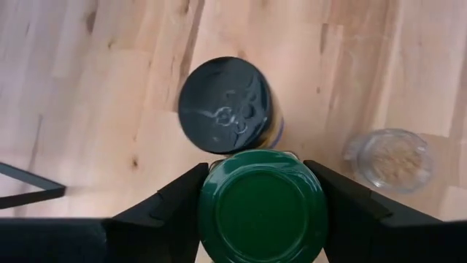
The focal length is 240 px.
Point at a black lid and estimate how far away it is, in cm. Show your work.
Pixel: (224, 101)
Edges: (179, 117), (270, 94)
Size in the image = √((270 − 179)² + (117 − 94)²) = 94 px
True size ≈ 4.3 cm
Depth = focal length × true size ÷ size in the image = 240 × 4.3 ÷ 94 = 11.0 cm
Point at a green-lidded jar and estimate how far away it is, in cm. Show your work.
Pixel: (263, 211)
Edges: (198, 206), (325, 206)
Size in the image = 325 − 198 = 127 px
True size ≈ 4.3 cm
Depth = focal length × true size ÷ size in the image = 240 × 4.3 ÷ 127 = 8.1 cm
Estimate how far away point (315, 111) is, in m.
0.204
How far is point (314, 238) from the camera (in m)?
0.078
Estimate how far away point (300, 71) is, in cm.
21.0
